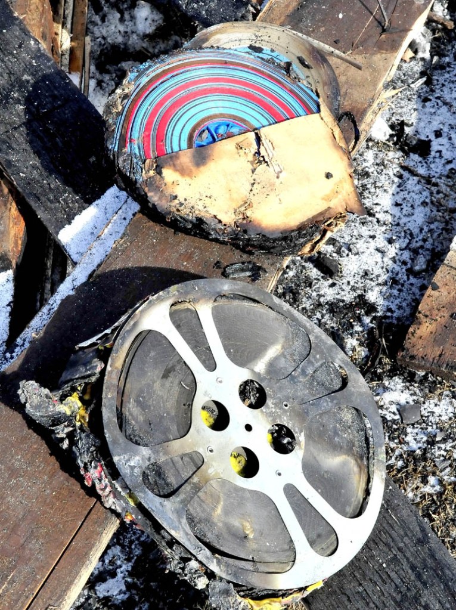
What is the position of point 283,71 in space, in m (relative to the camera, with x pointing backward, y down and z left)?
(-2.47, -0.95, -0.23)

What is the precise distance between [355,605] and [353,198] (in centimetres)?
158

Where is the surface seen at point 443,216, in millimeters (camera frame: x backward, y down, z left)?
(-3254, -473, -1157)

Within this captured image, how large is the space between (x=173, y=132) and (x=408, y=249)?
4.94 feet

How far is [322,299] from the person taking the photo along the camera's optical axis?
3.07m

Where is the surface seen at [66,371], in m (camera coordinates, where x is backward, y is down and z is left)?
(-2.13, 0.23, 0.57)

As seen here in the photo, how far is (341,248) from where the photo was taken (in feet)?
10.4

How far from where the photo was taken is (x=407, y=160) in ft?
11.1

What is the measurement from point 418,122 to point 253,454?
2.29m

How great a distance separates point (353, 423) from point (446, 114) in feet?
7.00

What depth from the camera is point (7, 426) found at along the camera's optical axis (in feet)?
7.28

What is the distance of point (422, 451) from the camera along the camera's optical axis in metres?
2.89

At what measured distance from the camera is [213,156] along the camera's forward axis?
2287 mm

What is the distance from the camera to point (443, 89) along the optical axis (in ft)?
11.6

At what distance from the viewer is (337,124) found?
8.24 ft

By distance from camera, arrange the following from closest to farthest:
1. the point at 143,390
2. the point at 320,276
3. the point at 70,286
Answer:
the point at 143,390, the point at 70,286, the point at 320,276

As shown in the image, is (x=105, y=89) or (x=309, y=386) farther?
(x=105, y=89)

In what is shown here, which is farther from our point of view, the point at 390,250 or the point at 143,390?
the point at 390,250

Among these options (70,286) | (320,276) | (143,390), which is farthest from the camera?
(320,276)

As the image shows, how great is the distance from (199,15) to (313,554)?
2686mm

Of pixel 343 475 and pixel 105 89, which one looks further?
pixel 105 89

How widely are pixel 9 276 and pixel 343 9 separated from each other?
2.07 m

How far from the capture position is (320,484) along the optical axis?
2.13m
